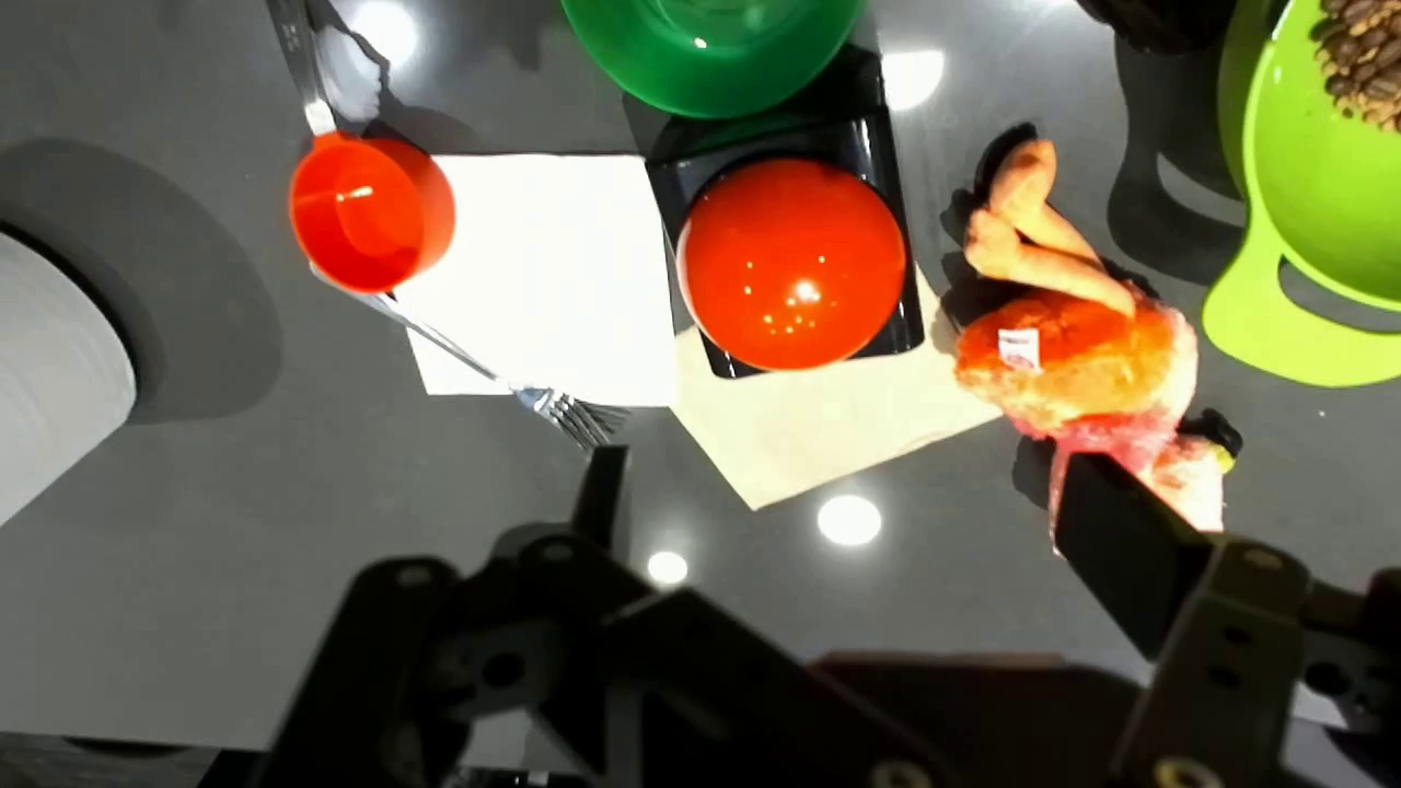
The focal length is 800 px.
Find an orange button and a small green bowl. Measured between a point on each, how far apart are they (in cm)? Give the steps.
Orange button: at (792, 264), depth: about 29.3 cm
Small green bowl: at (710, 66), depth: about 34.4 cm
Gap across the image: about 9.8 cm
Depth gap = 34.4 - 29.3 = 5.1 cm
Distance = sqrt(gap across the image^2 + depth gap^2) = sqrt(9.8^2 + 5.1^2) = 11.0 cm
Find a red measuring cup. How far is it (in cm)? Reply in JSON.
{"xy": [372, 215], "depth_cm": 41.9}
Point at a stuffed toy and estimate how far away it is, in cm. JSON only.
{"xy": [1078, 361], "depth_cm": 35.4}
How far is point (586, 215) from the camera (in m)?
0.41
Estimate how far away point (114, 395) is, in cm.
50.6
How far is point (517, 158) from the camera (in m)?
0.40
